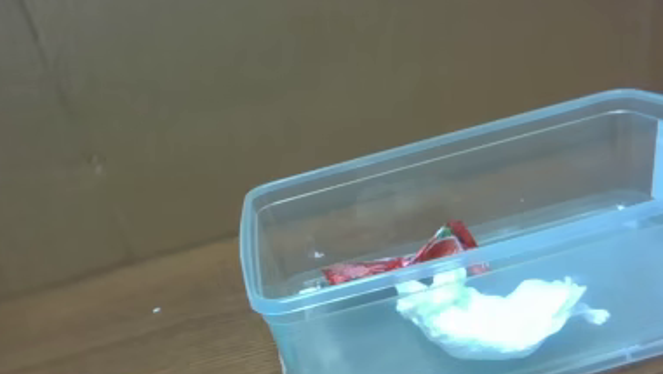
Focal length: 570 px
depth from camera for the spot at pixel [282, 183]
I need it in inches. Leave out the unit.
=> 17.5
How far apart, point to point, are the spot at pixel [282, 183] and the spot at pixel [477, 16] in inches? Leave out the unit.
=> 11.3
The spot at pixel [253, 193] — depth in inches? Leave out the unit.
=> 17.1
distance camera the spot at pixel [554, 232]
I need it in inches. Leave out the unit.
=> 11.8
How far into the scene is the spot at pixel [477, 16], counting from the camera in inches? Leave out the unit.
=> 23.2
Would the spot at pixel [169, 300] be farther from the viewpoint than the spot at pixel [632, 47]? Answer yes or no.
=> no
